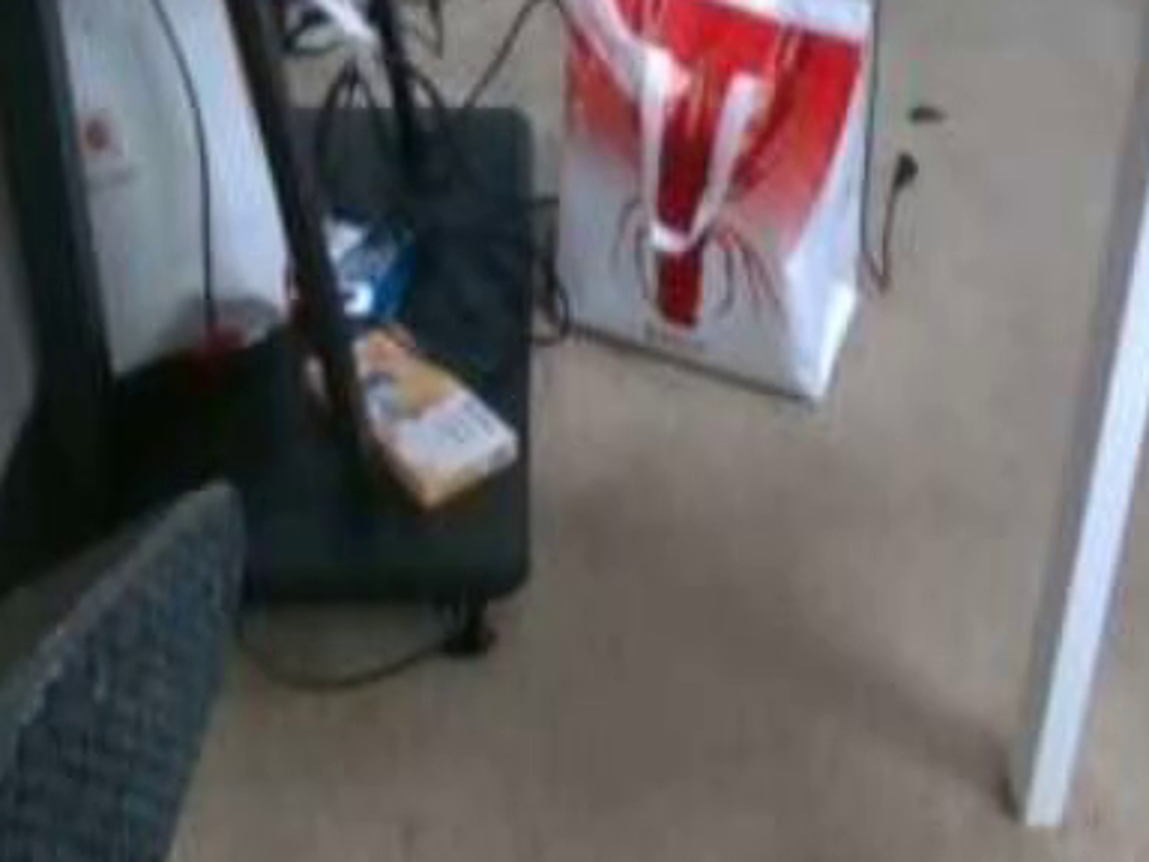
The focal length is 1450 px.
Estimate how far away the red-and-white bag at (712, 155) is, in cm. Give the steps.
True size ≈ 29.5 cm
Edges: (563, 146), (864, 165)
Size in the image = sqrt((864 - 563)^2 + (165 - 146)^2) = 302 px
Distance from the camera = focal length * true size / size in the image = 1450 * 29.5 / 302 = 141.6 cm
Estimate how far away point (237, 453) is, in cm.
118.9
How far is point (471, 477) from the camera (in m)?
1.171
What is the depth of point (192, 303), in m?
1.178
